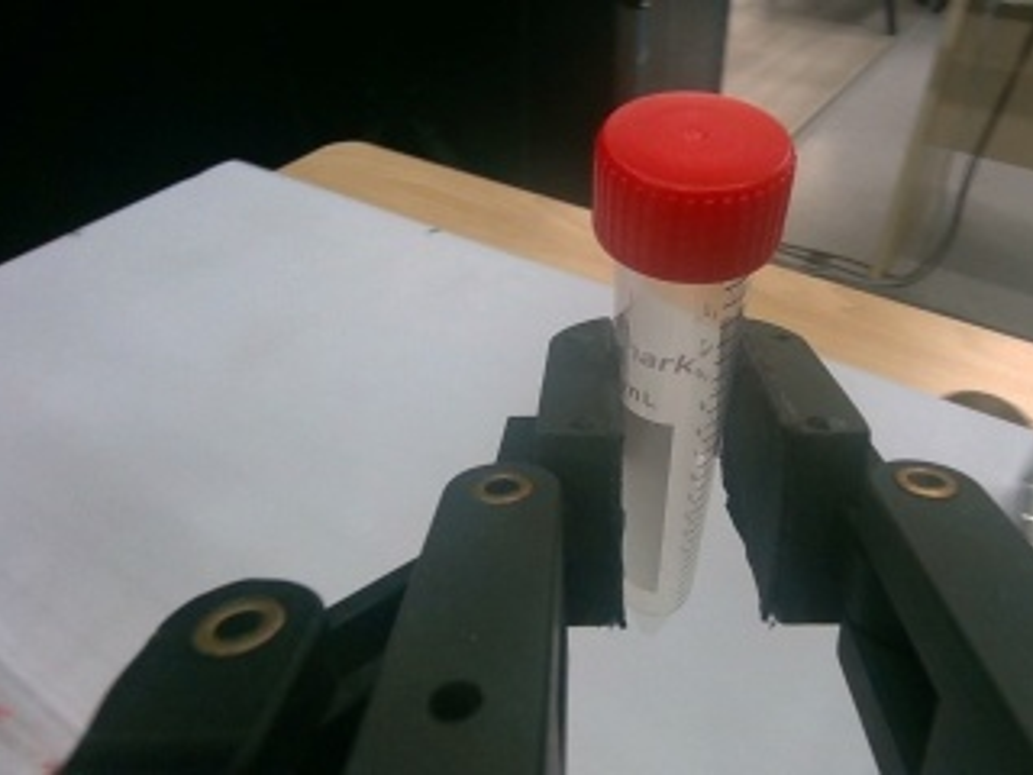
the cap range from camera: 6.7 cm.
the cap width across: 1.9 cm.
